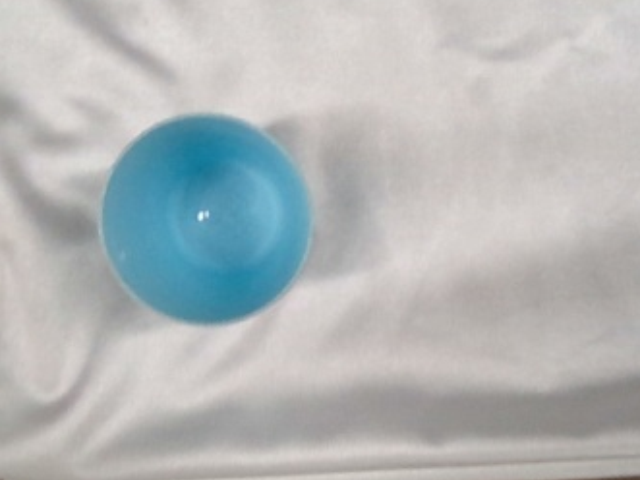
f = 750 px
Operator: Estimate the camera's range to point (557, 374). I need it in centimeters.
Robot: It's about 35.6 centimetres away.
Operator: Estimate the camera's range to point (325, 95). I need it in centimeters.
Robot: It's about 34.9 centimetres away.
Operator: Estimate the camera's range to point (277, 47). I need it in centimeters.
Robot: It's about 34.6 centimetres away.
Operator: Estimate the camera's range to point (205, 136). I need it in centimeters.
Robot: It's about 30.3 centimetres away.
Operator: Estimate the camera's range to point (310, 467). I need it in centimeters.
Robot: It's about 35.1 centimetres away.
